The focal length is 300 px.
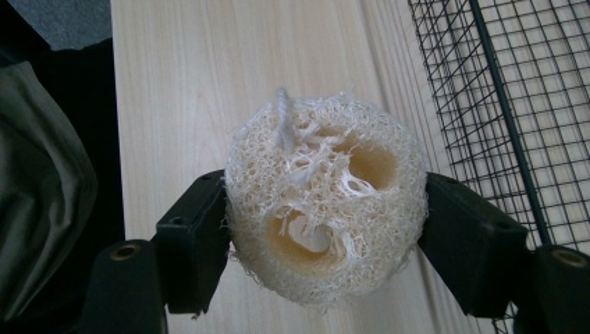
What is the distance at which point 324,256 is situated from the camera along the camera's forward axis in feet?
0.252

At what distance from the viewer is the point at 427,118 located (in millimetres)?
224

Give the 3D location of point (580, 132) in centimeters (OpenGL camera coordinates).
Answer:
(20.3, 2.4, -21.3)

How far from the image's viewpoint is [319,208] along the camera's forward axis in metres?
0.073

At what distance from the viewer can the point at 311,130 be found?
0.073 meters

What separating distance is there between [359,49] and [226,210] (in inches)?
7.83

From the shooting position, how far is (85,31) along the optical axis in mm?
1009

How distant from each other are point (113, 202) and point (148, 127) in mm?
154

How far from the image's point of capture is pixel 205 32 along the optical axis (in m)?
0.251

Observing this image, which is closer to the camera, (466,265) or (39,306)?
(466,265)

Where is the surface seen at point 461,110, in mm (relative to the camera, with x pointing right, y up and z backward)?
(124, 42, -223)

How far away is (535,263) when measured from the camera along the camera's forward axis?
0.202 ft

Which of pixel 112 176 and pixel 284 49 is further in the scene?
pixel 112 176

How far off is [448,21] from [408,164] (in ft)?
0.710

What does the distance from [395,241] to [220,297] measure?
176 mm

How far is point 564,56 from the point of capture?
0.224 m

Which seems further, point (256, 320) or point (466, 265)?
point (256, 320)

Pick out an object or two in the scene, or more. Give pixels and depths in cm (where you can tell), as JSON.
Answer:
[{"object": "basket mesh", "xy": [529, 84]}, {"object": "loofah", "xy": [327, 231], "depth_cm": 7.6}]
